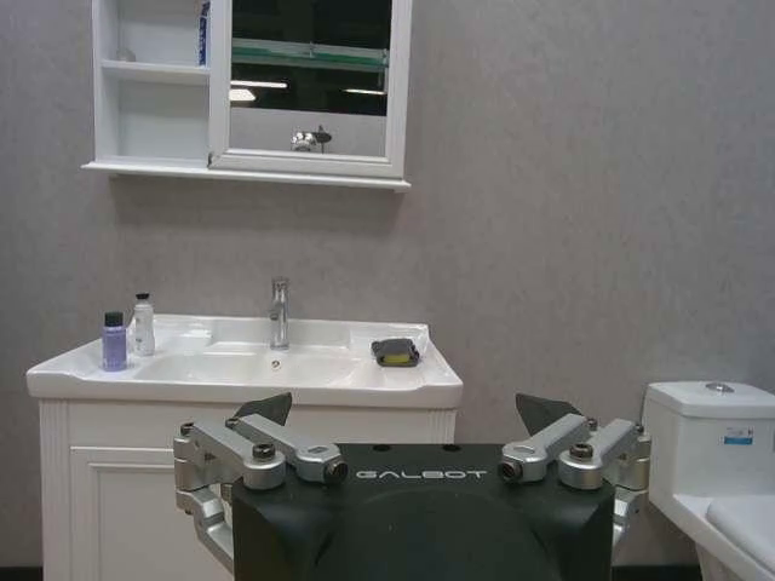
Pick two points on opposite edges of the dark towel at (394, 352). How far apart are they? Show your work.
Actual span ≈ 12.0 cm
Opposite edges: (372, 352), (418, 352)
Span in pixels = 418 − 372 = 46 px
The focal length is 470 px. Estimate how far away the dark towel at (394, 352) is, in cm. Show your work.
Depth = focal length × actual span ÷ span in pixels = 470 × 12.0 ÷ 46 = 122.6 cm
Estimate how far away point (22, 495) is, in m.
1.339
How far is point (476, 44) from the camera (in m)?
1.270
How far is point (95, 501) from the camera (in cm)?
88.2
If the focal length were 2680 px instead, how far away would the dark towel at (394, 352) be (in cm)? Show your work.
Depth = focal length × actual span ÷ span in pixels = 2680 × 12.0 ÷ 46 = 699.1 cm
